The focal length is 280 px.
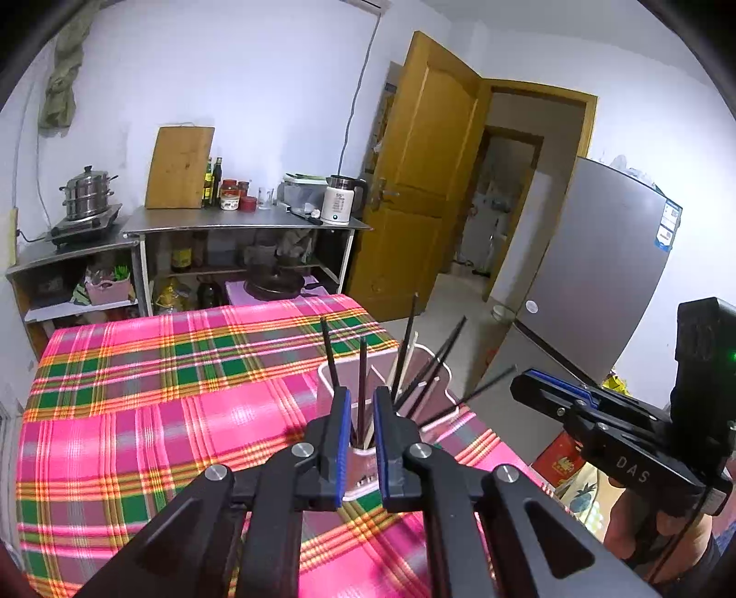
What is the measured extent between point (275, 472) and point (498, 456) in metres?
0.432

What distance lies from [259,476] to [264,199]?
1.525 meters

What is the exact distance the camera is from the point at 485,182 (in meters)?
3.170

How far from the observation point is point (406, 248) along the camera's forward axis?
180.4 cm

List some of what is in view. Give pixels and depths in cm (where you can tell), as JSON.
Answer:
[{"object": "open wooden door", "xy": [414, 184], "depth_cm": 154.2}, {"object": "steamer pot", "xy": [85, 193]}, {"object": "grey fridge", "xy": [598, 276], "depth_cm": 76.5}, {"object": "tablecloth", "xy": [138, 391], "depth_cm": 31.6}]

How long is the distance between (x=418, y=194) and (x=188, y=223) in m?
1.297

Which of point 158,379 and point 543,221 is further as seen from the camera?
point 543,221

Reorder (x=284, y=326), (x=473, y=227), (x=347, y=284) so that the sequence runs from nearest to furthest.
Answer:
(x=284, y=326), (x=347, y=284), (x=473, y=227)

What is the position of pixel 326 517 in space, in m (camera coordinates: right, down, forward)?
(-0.043, 0.222, 0.263)

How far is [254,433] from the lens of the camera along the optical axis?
1.096 feet

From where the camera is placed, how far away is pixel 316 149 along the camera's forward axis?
1.446 m

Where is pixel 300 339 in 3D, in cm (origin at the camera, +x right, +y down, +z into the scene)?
(-12.5, 3.4, 53.9)

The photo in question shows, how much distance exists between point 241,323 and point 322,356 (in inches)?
7.19

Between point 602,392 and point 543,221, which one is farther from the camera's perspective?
point 543,221

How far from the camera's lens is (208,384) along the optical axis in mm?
378

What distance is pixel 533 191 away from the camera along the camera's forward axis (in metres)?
2.306

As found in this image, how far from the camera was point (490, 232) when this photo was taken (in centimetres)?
368.1

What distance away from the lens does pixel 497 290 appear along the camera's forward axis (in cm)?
293.3
